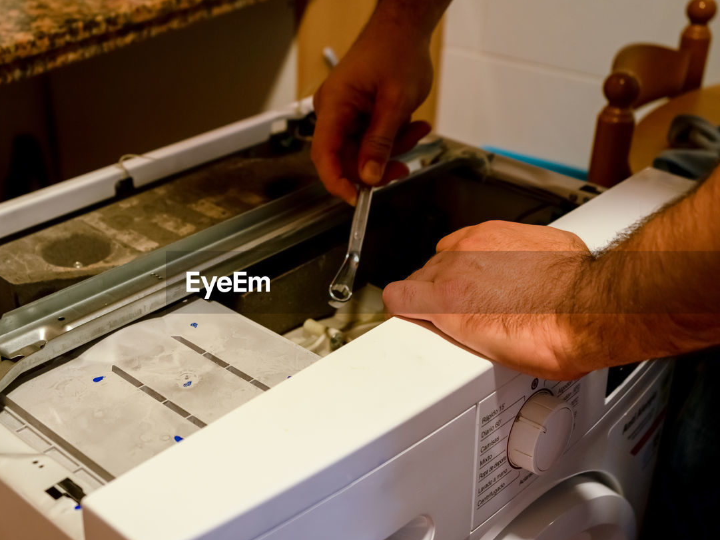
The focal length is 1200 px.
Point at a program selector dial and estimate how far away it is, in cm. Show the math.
Position in the image: (539, 433)
Edges: (524, 468), (555, 397)
Apparent size = sqrt((555 - 524)^2 + (468 - 397)^2) = 77 px
Real size: about 6.3 cm
Depth = focal length * real size / apparent size = 1200 * 6.3 / 77 = 98.2 cm
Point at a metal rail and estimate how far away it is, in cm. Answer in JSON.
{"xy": [117, 297], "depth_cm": 105.7}
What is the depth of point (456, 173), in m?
1.33
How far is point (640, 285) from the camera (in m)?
0.93
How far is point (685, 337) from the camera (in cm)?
93.4
